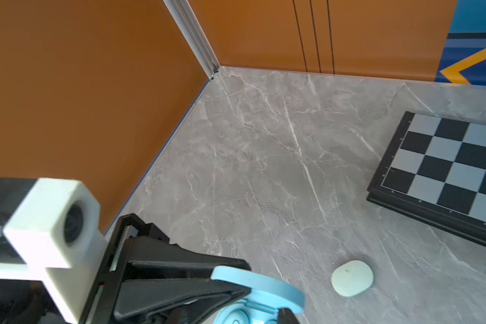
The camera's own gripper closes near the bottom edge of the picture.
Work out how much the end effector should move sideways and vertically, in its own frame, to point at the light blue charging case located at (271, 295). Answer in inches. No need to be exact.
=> Move the gripper 1 in right and 1 in down.
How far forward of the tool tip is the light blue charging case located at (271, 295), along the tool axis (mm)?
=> Something like 30 mm.
